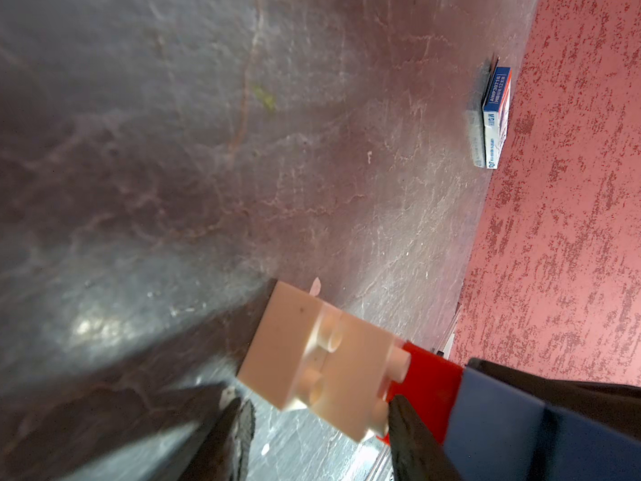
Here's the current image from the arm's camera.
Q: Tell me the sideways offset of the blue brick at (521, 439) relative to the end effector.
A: 0.049 m to the right
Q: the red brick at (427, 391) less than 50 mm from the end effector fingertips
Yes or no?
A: yes
